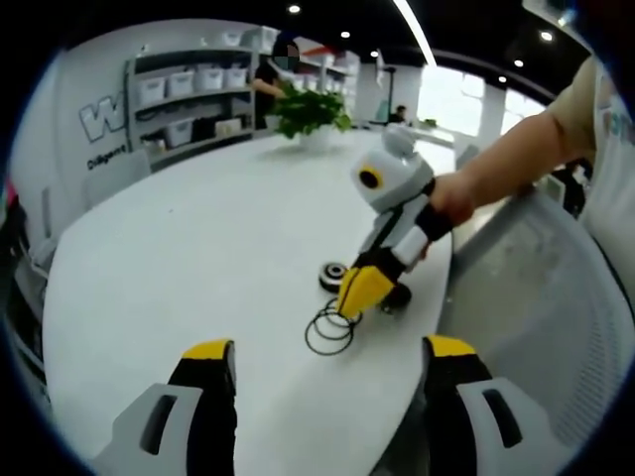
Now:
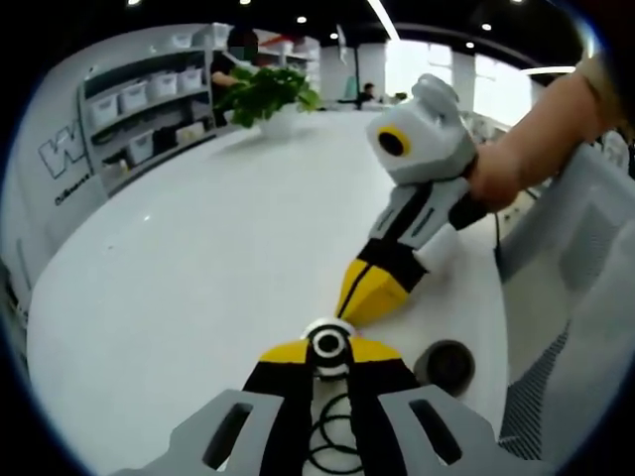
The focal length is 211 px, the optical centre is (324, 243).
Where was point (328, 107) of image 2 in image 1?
[360, 126]
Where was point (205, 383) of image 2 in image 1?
[261, 288]
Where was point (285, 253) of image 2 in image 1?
[316, 231]
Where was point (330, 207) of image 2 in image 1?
[348, 211]
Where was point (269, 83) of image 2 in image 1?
[313, 106]
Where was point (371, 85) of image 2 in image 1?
[403, 108]
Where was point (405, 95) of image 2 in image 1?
[434, 122]
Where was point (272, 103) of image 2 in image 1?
[313, 122]
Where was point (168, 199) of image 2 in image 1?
[222, 185]
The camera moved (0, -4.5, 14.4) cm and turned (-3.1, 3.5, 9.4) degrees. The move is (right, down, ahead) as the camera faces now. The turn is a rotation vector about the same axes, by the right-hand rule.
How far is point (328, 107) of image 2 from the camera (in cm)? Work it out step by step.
Match in image 1: (360, 126)
Lens distortion: too large to triangulate
Estimated depth ≈ 168.5 cm
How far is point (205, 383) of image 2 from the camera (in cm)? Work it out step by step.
Match in image 1: (261, 288)
Lens distortion: too large to triangulate
Estimated depth ≈ 11.2 cm
